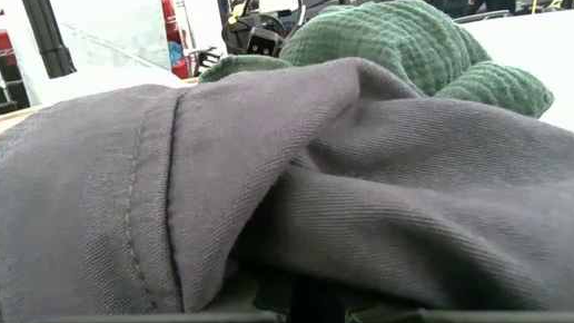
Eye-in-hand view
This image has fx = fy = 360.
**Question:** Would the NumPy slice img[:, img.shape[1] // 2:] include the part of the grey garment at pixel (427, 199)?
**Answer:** yes

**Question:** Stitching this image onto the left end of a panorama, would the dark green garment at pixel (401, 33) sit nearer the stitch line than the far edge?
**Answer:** yes

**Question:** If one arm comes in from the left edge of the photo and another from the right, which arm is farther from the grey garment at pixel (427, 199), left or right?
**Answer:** left

